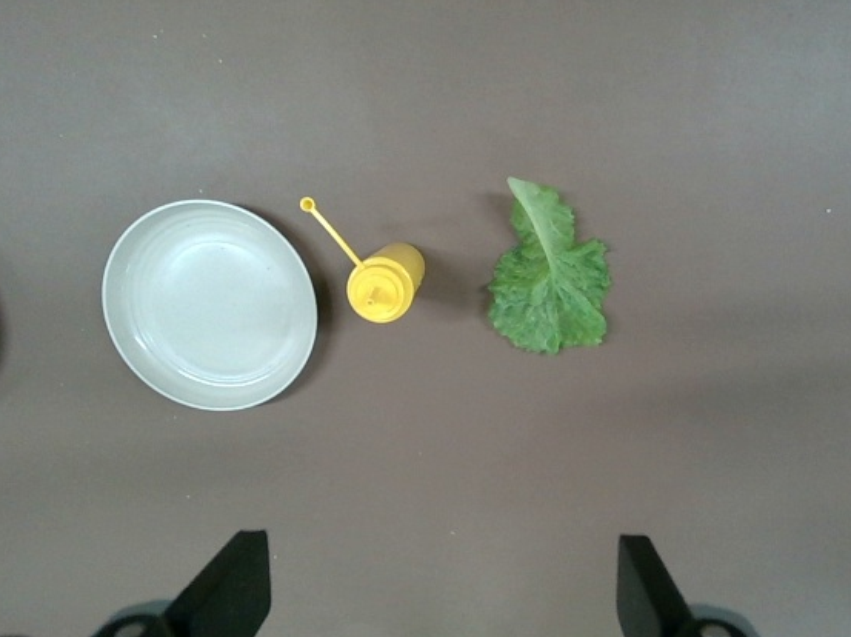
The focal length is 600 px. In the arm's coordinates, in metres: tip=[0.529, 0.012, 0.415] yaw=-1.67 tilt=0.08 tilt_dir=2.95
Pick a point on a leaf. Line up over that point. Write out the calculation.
Leaf: at (551, 282)
Where the gripper would land: (475, 308)
Error right in the picture: about 0.070 m
Error up in the picture: about 0.027 m
Picture right, in the arm's axes = (cos(yaw), sin(yaw)) = (cos(-1.67), sin(-1.67)) = (-0.099, -0.995)
Picture up, in the arm's axes = (-sin(yaw), cos(yaw)) = (0.995, -0.099)
Move = error right * picture right + error up * picture up = 0.070 * (-0.099, -0.995) + 0.027 * (0.995, -0.099) = (0.020, -0.072) m
New position = tip + move = (0.529, 0.012) + (0.020, -0.072) = (0.549, -0.060) m
Distance to move = sqrt(0.020^2 + (-0.072)^2) = 0.075 m
Lined up already (within 0.02 m)? 0.075 >= 0.02, so no
